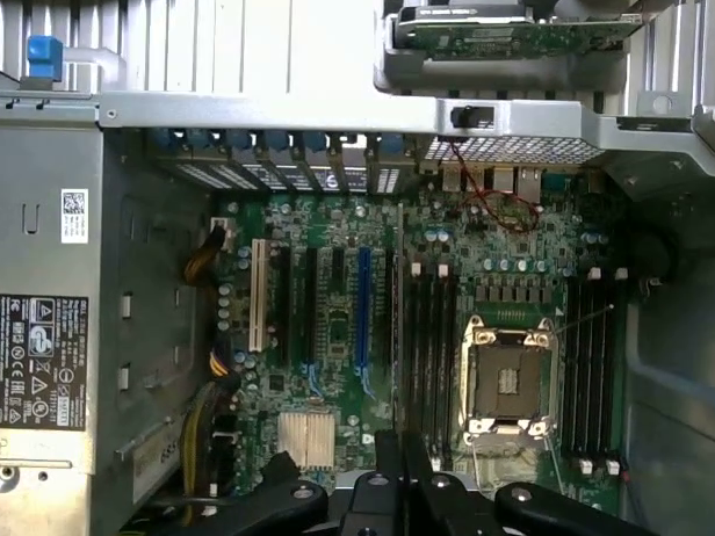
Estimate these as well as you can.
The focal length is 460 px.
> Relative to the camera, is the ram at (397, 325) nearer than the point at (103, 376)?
no
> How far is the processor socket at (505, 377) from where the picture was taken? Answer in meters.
0.359 meters
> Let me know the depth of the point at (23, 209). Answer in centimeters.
21.7 centimeters
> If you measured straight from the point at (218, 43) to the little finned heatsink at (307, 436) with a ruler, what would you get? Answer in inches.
13.0 inches
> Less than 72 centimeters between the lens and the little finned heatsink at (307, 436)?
yes
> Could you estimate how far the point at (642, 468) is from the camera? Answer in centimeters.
33.2 centimeters
